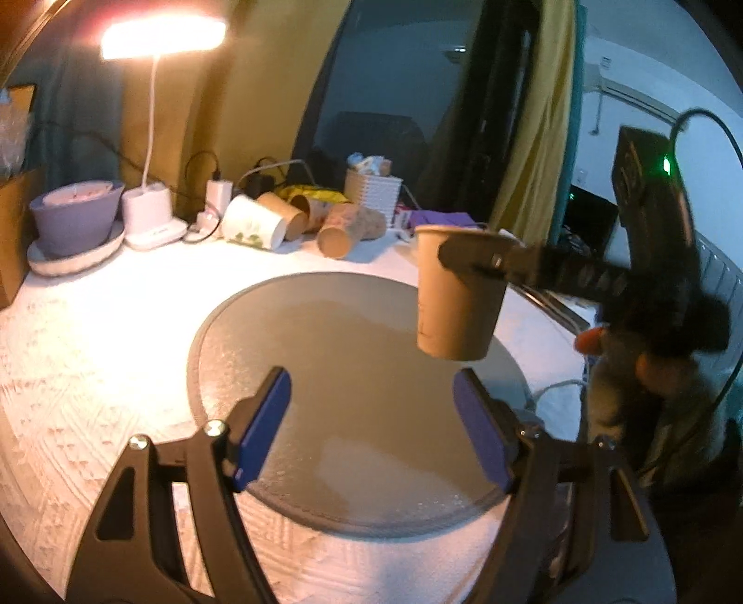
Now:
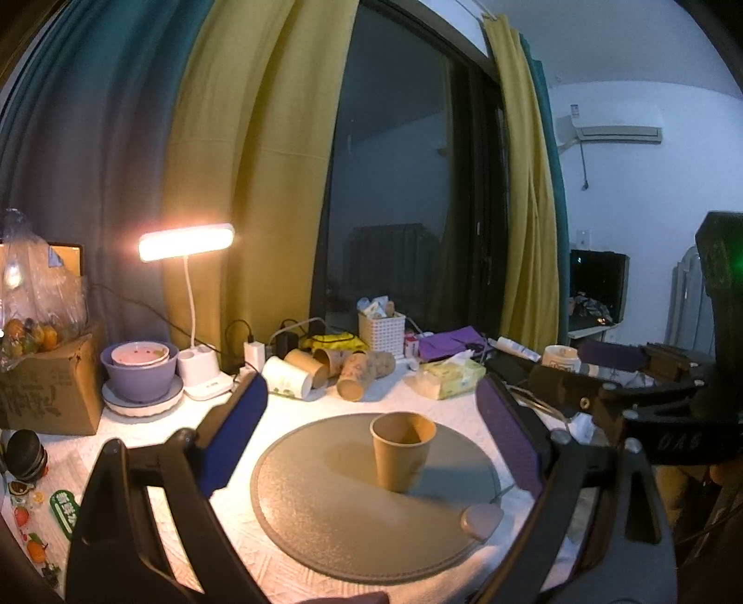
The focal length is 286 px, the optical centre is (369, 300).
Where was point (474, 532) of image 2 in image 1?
hidden
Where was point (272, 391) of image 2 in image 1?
[234, 239]
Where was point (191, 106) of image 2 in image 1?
out of view
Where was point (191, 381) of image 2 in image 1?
[135, 227]
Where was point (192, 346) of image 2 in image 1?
[143, 185]
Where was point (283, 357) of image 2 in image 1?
[254, 197]
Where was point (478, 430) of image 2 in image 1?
hidden
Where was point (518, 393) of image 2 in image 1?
[522, 289]
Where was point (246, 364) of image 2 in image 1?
[207, 205]
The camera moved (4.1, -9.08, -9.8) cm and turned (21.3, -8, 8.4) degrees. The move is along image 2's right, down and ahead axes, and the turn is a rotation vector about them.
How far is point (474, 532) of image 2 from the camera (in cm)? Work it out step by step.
Match in image 1: hidden, so can't triangulate
Estimated depth ≈ 19.9 cm
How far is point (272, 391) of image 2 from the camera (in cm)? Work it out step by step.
Match in image 1: (234, 239)
Lens distortion: too large to triangulate
Estimated depth ≈ 51.3 cm
